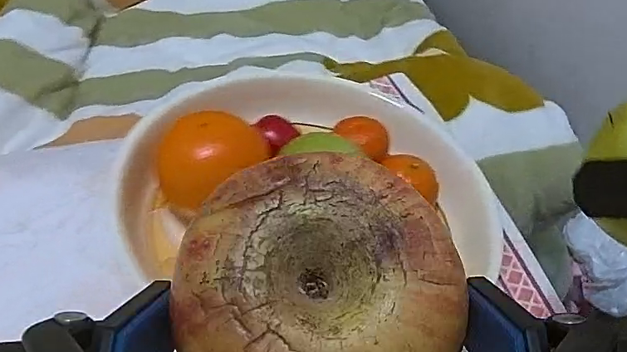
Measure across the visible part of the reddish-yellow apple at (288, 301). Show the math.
Actual size ≈ 6.3 cm
Edge pixels: (171, 301), (467, 301)
Size in pixels = 467 - 171 = 296 px
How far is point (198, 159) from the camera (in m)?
0.30
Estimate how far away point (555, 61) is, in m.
0.89
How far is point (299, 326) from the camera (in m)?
0.12
